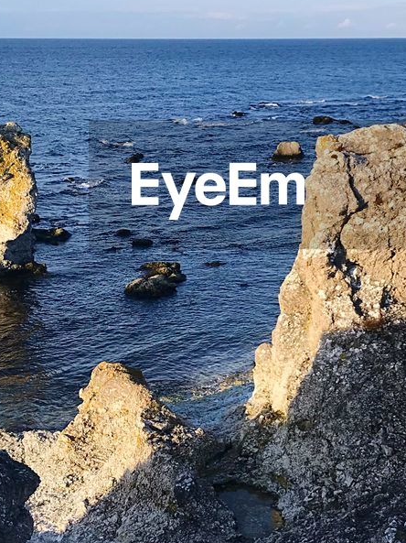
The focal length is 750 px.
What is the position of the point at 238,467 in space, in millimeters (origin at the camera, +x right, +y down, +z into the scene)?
(1100, 5970, 24044)

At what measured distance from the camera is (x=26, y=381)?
42.5m

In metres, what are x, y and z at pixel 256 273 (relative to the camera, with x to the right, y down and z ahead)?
(4.01, 0.07, 56.53)

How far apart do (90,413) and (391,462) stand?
36.7 feet

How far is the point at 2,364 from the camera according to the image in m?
44.6

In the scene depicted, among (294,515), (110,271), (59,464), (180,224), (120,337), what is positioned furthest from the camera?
(180,224)

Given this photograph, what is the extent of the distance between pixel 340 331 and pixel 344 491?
4203 millimetres

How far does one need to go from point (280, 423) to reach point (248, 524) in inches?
126

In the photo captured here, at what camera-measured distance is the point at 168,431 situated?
24.1 metres

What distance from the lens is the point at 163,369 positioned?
139ft

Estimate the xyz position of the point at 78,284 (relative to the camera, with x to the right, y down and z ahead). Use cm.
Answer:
(-923, 86, 5643)

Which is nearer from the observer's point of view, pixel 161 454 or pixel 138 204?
pixel 161 454

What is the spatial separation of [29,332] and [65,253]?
1519 centimetres

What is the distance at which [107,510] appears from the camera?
2346 centimetres

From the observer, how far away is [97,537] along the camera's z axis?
22788mm

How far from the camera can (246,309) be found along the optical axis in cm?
5041

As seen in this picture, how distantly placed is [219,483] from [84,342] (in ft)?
81.9

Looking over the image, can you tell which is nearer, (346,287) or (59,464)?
(346,287)

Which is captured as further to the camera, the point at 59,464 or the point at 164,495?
the point at 59,464

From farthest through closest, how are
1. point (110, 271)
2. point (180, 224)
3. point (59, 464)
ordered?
point (180, 224) → point (110, 271) → point (59, 464)

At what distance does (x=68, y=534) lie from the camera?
2342 centimetres

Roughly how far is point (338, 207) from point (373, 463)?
23.6ft

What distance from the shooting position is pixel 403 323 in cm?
2117
